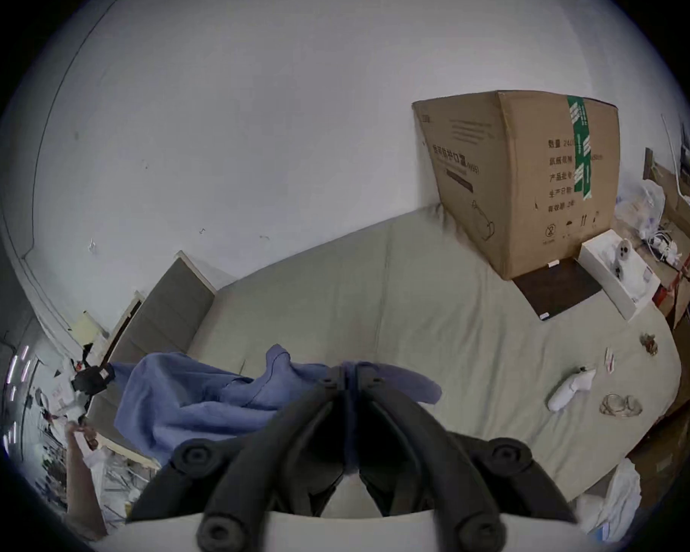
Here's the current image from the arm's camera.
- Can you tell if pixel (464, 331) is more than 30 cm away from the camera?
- yep
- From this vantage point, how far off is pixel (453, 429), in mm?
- about 318 mm
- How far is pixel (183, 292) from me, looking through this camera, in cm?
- about 106.4 cm
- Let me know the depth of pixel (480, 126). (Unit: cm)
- about 34.9 cm
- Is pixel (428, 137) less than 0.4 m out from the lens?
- nope
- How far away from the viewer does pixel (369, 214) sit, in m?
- about 1.028 m
